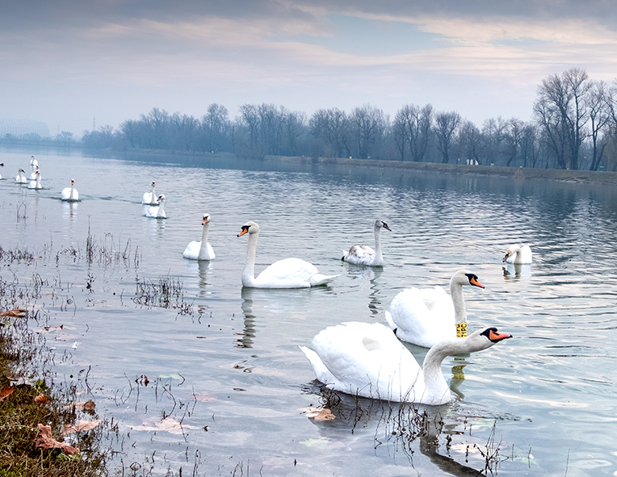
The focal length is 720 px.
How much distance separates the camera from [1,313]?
32.4ft

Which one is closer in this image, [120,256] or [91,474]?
[91,474]

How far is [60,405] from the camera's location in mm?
6832

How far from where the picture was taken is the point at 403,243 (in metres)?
23.7

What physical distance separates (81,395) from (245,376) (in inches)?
80.9

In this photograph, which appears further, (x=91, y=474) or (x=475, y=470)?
(x=475, y=470)

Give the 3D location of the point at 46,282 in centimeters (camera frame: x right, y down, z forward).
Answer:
(-487, 81, 1339)

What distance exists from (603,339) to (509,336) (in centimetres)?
540

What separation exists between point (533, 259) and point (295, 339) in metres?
12.9

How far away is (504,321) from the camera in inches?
503

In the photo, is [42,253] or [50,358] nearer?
[50,358]

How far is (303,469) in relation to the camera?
622 centimetres

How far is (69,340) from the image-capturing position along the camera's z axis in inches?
376

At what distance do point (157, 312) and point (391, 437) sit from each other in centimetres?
583

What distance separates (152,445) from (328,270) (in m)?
11.6

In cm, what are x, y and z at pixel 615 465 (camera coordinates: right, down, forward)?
(286, 211, 679)

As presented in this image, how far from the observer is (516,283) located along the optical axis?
17077 millimetres

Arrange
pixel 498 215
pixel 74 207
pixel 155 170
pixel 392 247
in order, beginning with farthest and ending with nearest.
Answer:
pixel 155 170 → pixel 498 215 → pixel 74 207 → pixel 392 247

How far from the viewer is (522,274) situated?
60.6ft

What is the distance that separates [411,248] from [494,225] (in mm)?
10402

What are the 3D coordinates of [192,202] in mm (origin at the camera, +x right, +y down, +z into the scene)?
(-5875, -1801, 36636)

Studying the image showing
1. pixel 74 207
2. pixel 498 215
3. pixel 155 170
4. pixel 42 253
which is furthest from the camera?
pixel 155 170

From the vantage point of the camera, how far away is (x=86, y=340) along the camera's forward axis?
9.70 metres
